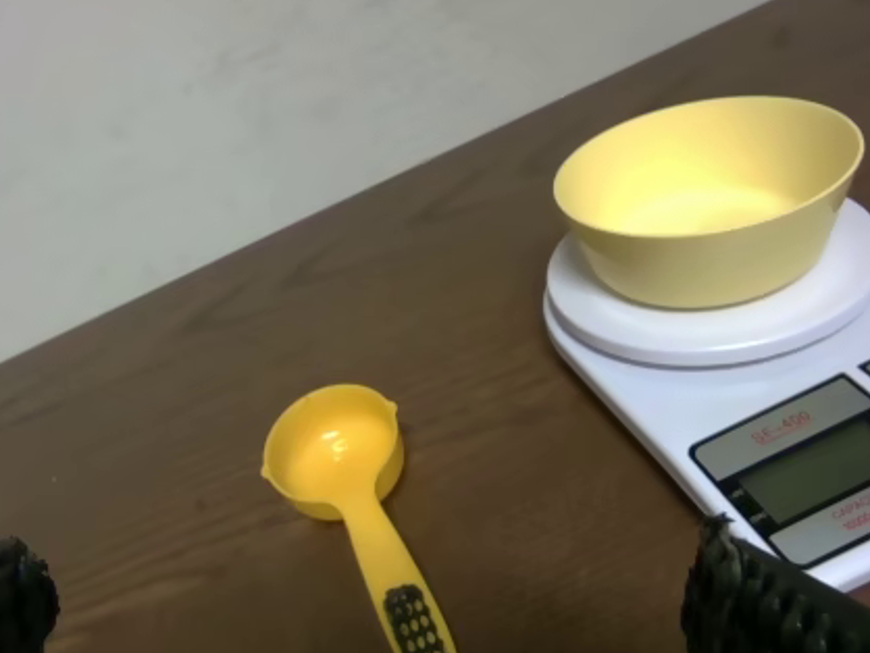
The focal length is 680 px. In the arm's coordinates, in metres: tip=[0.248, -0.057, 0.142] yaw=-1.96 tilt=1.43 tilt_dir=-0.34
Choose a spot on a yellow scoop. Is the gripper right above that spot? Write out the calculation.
Yellow scoop: at (334, 454)
Spot straight below the gripper: below the picture
Offset right in the picture ≈ -0.064 m
Offset up in the picture ≈ 0.172 m
Picture right, in the arm's axes = (cos(yaw), sin(yaw)) = (cos(-1.96), sin(-1.96)) = (-0.379, -0.925)
Picture up, in the arm's axes = (-sin(yaw), cos(yaw)) = (0.925, -0.379)
Move = offset right × picture right + offset up × picture up = -0.064 × (-0.379, -0.925) + 0.172 × (0.925, -0.379) = (0.183, -0.006) m
Goal = tip + move = (0.248, -0.057) + (0.183, -0.006) = (0.431, -0.063) m
Length of the move = √(0.183² + (-0.006)²) = 0.183 m
Lined up (within 0.02 m)? 0.183 ≥ 0.02, so no
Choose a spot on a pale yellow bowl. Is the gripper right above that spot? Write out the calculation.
Pale yellow bowl: at (700, 194)
Spot straight below the gripper: below the picture
Offset right in the picture ≈ 0.133 m
Offset up in the picture ≈ 0.245 m
Picture right, in the arm's axes = (cos(yaw), sin(yaw)) = (cos(-1.96), sin(-1.96)) = (-0.379, -0.925)
Picture up, in the arm's axes = (-sin(yaw), cos(yaw)) = (0.925, -0.379)
Move = offset right × picture right + offset up × picture up = 0.133 × (-0.379, -0.925) + 0.245 × (0.925, -0.379) = (0.176, -0.216) m
Goal = tip + move = (0.248, -0.057) + (0.176, -0.216) = (0.424, -0.273) m
Length of the move = √(0.176² + (-0.216)²) = 0.279 m
Lined up (within 0.02 m)? 0.279 ≥ 0.02, so no
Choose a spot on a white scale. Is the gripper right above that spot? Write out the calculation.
White scale: at (825, 402)
Spot straight below the gripper: below the picture
Offset right in the picture ≈ 0.131 m
Offset up in the picture ≈ 0.131 m
Picture right, in the arm's axes = (cos(yaw), sin(yaw)) = (cos(-1.96), sin(-1.96)) = (-0.379, -0.925)
Picture up, in the arm's axes = (-sin(yaw), cos(yaw)) = (0.925, -0.379)
Move = offset right × picture right + offset up × picture up = 0.131 × (-0.379, -0.925) + 0.131 × (0.925, -0.379) = (0.072, -0.171) m
Goal = tip + move = (0.248, -0.057) + (0.072, -0.171) = (0.320, -0.228) m
Length of the move = √(0.072² + (-0.171)²) = 0.186 m
Lined up (within 0.02 m)? 0.186 ≥ 0.02, so no
